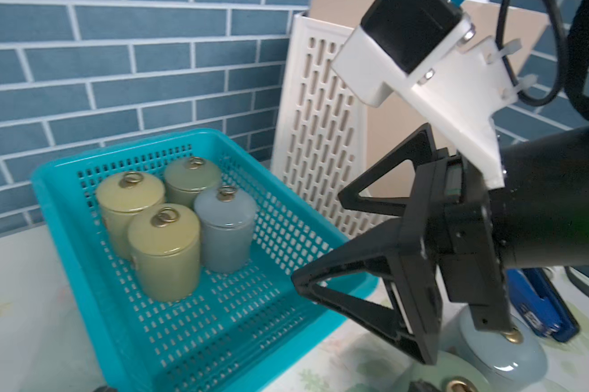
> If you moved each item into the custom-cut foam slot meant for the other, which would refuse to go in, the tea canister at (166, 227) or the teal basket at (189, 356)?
the teal basket
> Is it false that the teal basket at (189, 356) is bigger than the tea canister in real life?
no
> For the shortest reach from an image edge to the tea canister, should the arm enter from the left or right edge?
left
